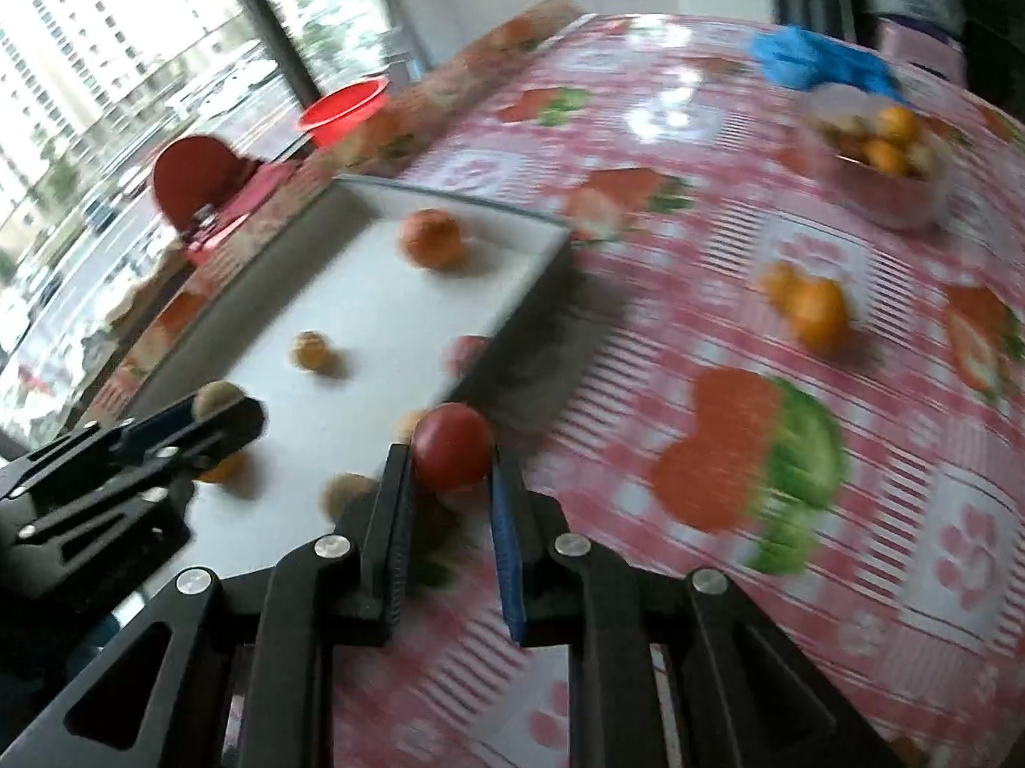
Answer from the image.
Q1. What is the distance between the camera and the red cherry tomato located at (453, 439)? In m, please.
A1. 0.108 metres

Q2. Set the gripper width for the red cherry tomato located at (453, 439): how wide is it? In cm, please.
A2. 2.0 centimetres

